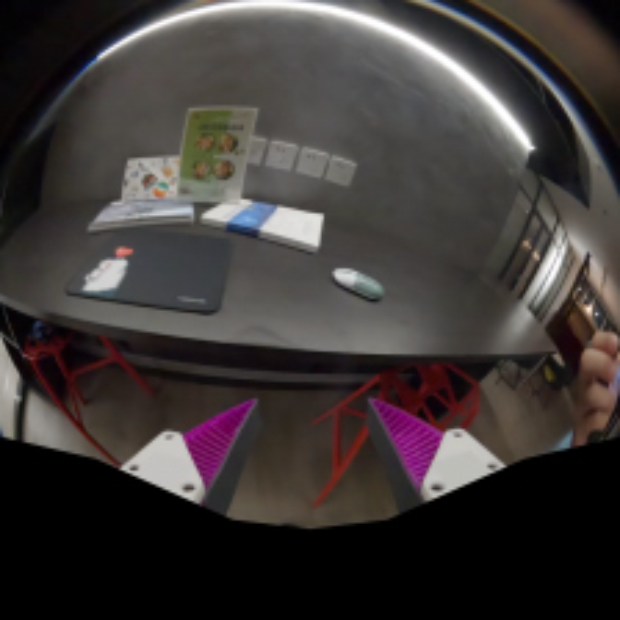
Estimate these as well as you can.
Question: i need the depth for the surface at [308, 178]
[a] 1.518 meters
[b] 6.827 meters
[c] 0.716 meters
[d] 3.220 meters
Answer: c

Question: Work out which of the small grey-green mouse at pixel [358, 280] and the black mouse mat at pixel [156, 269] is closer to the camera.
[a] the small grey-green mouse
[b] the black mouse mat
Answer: b

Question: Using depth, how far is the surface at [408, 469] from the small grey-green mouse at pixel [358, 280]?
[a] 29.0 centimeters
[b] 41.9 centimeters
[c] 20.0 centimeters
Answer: b

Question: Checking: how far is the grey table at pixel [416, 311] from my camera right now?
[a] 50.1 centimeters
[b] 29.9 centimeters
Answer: a

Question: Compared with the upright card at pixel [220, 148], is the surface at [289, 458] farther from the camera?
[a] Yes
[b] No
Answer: a

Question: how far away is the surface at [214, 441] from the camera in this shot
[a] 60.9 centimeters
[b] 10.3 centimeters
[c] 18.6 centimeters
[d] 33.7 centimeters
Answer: b

